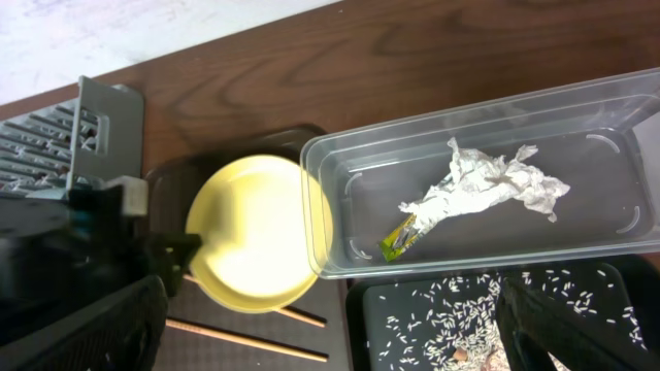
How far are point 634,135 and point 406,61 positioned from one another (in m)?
0.24

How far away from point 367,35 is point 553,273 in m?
0.35

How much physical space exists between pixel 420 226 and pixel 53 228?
30.2cm

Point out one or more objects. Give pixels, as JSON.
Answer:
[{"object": "clear tub", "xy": [474, 116]}]

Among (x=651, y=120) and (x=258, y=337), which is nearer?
(x=651, y=120)

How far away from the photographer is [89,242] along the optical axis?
278 mm

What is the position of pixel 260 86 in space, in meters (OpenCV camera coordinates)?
(-0.096, -0.142, 0.482)

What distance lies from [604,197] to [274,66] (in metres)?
0.42

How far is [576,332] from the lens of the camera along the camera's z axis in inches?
2.80

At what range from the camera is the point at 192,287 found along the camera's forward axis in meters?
0.44

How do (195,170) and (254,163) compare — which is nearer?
(254,163)

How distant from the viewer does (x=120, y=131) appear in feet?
1.62

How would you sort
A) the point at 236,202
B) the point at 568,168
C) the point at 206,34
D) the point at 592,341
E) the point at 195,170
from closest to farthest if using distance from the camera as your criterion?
the point at 592,341 < the point at 568,168 < the point at 236,202 < the point at 195,170 < the point at 206,34

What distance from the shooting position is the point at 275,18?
0.50m

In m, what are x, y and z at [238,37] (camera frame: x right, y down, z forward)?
(-0.136, -0.226, 0.514)

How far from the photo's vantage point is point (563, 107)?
0.30 metres

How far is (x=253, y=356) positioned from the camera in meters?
0.40

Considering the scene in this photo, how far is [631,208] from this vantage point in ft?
1.03
